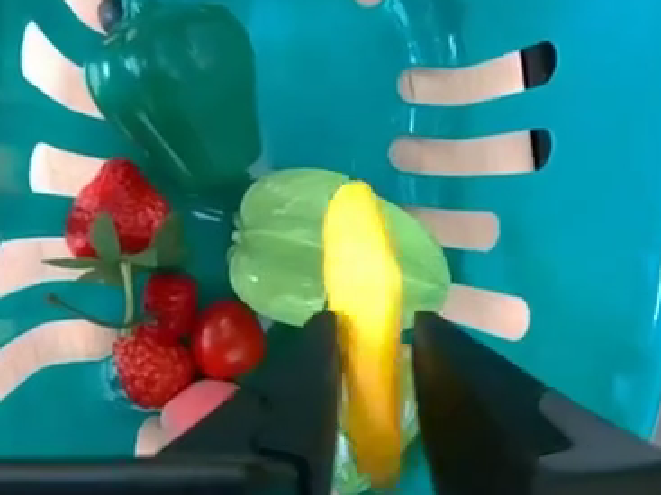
- depth to the lime-green lettuce @ (x=283, y=252): 17.9 cm.
- nearer the camera, the tupperware @ (x=616, y=182) or the spot at pixel (x=224, y=438): The spot at pixel (x=224, y=438).
- farthest of the spot at pixel (x=388, y=314) and the spot at pixel (x=94, y=15): The spot at pixel (x=94, y=15).
- the spot at pixel (x=660, y=224) distance from viewpoint: 13.7 cm.
- nearer the camera, the spot at pixel (x=384, y=348) or the spot at pixel (x=384, y=40): The spot at pixel (x=384, y=348).
- the spot at pixel (x=11, y=4) depth value: 12.2 cm.
- the tupperware @ (x=616, y=182) / the spot at pixel (x=384, y=40) distance: 10.8 cm.
